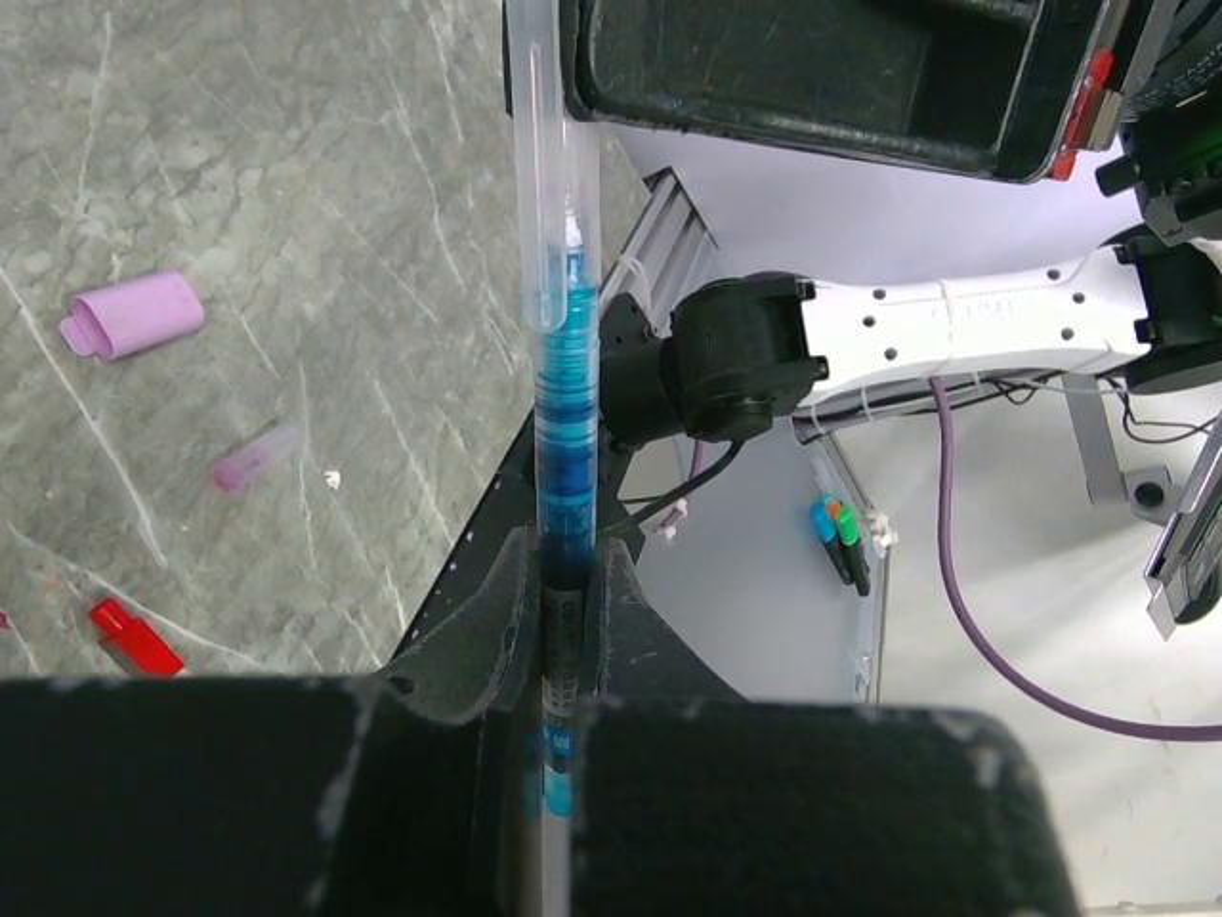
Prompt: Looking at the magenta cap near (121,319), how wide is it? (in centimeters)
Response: Roughly 2.4 cm.

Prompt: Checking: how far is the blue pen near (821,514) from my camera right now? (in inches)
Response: Roughly 30.5 in.

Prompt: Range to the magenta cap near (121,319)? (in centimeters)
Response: Roughly 26.3 cm.

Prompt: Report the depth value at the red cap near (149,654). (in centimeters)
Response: Roughly 25.2 cm.

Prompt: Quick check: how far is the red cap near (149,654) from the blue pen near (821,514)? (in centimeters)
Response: Roughly 64.4 cm.

